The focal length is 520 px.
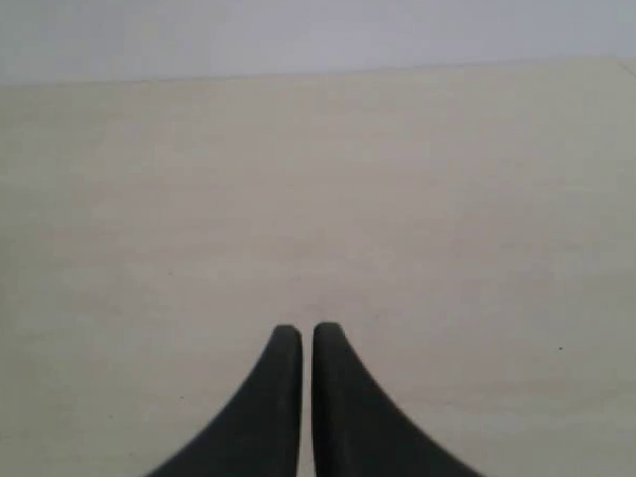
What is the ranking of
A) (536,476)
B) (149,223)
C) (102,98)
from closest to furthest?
(536,476), (149,223), (102,98)

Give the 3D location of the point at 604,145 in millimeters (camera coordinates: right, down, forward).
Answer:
(268, -88, 496)

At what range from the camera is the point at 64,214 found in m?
0.436

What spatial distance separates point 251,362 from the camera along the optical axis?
0.314 metres

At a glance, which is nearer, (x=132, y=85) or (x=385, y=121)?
(x=385, y=121)

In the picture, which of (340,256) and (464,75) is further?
(464,75)

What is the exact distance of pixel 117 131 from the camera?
1.798 feet

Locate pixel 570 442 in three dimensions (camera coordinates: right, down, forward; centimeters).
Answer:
(12.7, 10.3, 27.2)

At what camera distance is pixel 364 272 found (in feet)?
1.218

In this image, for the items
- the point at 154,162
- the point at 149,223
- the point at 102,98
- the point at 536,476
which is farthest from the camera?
the point at 102,98

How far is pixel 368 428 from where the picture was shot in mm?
75

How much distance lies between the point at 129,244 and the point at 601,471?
13.11 inches

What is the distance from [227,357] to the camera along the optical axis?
0.317m

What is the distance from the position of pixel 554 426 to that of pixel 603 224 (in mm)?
190

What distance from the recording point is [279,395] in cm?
8.4

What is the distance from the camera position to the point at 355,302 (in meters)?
0.350

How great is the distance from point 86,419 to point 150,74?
481mm

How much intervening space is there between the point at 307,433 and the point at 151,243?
0.327m

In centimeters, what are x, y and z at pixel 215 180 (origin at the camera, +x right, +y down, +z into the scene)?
(-9.3, -5.3, 47.0)

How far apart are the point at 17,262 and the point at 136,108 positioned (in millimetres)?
260

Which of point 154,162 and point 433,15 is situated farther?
point 433,15

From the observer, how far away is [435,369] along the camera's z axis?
308mm

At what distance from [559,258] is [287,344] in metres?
0.326
